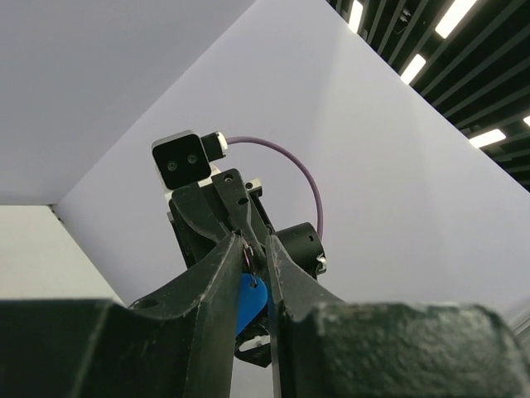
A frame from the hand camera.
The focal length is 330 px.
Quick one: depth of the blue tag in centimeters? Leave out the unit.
14.6

